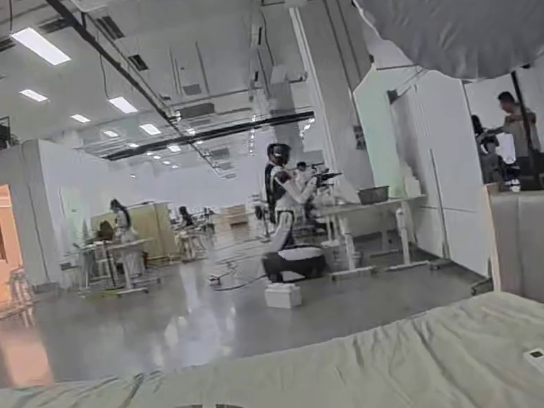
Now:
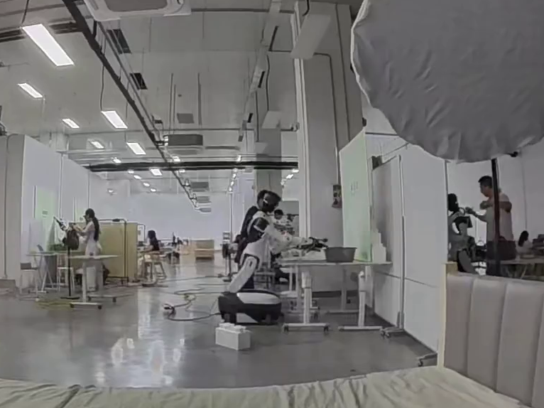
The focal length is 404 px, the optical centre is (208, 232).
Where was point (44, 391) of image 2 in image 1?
[109, 386]
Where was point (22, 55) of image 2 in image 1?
[17, 62]
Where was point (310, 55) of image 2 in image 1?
[304, 1]
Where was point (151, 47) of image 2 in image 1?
[143, 26]
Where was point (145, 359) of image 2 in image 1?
[200, 334]
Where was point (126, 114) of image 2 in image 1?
[133, 97]
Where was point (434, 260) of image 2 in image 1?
[469, 185]
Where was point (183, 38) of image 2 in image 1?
[173, 10]
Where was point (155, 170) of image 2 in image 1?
[173, 146]
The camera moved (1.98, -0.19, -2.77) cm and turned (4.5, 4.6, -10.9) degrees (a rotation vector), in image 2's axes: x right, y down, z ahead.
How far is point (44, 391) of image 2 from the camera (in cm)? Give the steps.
In image 1: (109, 386)
Lens distortion: too large to triangulate
Estimated depth ≈ 116.5 cm
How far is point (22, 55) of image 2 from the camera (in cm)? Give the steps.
In image 1: (17, 62)
Lens distortion: too large to triangulate
Estimated depth ≈ 670.4 cm
